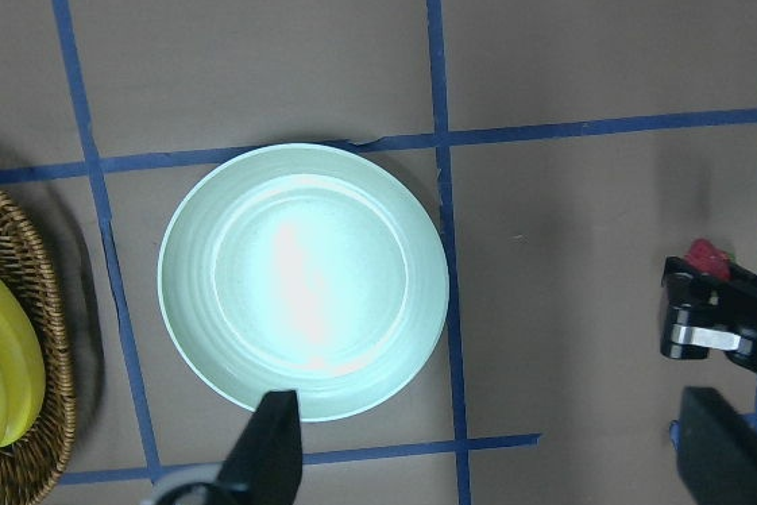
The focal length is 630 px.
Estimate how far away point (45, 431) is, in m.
0.452
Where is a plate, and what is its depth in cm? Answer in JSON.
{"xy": [304, 282], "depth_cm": 45.0}
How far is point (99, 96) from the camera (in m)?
0.418
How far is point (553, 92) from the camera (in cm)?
43.2
